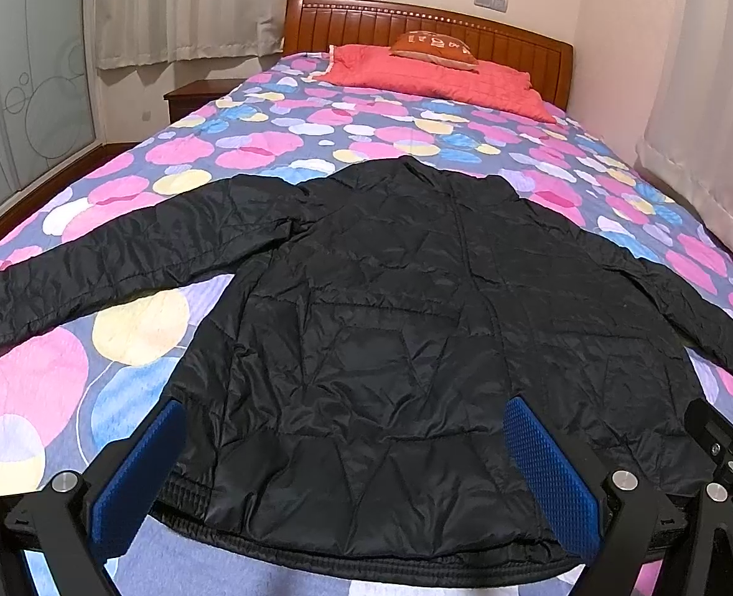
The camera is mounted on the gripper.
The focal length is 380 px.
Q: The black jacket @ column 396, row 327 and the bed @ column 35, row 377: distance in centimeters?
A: 34.5
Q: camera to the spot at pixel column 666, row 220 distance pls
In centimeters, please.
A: 71.6
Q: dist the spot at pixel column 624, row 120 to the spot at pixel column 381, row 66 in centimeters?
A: 98.0
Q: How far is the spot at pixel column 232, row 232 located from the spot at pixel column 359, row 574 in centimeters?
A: 35.3
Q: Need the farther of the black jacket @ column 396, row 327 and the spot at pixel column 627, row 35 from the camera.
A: spot at pixel column 627, row 35
